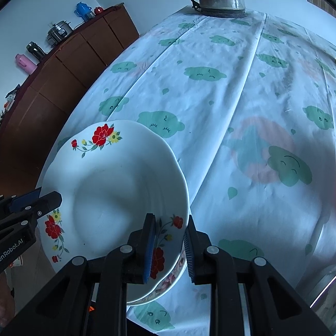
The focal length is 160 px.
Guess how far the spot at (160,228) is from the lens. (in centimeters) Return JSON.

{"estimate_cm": 11.4}

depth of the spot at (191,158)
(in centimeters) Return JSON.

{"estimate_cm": 18.4}

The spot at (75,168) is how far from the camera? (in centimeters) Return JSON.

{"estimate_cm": 16.0}

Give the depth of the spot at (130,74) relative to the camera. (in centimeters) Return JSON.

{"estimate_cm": 27.5}

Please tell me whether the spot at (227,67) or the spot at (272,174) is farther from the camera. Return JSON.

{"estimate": "spot at (227,67)"}

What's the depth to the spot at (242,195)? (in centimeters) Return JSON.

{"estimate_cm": 15.6}

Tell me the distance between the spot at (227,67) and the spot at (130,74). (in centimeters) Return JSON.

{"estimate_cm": 18.5}

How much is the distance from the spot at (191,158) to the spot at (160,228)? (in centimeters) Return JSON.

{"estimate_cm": 9.6}

